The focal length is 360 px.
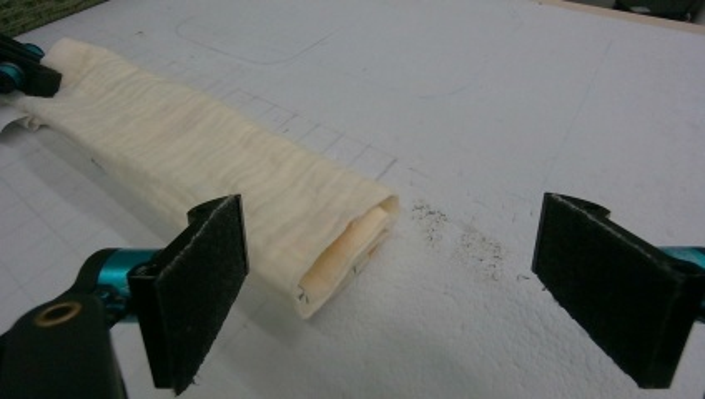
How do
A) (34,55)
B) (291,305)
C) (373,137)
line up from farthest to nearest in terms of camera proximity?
(34,55) → (373,137) → (291,305)

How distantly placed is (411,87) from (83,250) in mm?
218

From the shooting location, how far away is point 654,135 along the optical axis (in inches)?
8.34

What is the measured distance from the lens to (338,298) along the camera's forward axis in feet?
0.502

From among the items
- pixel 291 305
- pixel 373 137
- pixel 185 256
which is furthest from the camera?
pixel 373 137

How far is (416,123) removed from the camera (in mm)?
229

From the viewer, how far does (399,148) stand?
21.4cm

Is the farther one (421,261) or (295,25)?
(295,25)

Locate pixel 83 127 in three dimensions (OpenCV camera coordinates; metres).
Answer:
(-0.159, -0.043, 0.213)

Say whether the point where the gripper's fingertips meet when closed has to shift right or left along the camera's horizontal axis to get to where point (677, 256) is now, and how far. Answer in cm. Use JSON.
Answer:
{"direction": "right", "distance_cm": 5.1}

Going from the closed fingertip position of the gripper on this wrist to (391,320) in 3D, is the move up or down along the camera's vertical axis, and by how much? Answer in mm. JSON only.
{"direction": "down", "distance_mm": 42}

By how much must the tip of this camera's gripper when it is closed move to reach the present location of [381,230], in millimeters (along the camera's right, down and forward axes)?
(4, 8, 51)

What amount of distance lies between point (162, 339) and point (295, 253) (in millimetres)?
83

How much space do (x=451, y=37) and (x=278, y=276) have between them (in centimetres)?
25.8

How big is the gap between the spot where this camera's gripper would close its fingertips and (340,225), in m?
0.044

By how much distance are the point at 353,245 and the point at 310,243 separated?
0.060 feet

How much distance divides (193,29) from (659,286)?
386mm

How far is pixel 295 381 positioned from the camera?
13.2cm

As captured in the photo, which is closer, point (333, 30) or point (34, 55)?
point (34, 55)

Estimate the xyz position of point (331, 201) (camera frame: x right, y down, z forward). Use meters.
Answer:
(-0.009, 0.001, 0.164)

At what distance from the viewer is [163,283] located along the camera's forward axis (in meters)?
0.062

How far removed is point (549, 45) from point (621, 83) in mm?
65

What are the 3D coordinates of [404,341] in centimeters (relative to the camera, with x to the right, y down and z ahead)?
(2.0, 5.5, 14.0)

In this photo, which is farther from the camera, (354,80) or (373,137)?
(354,80)

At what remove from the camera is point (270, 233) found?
0.503 ft

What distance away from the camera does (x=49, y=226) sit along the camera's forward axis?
0.186 metres

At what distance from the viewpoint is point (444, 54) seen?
284mm
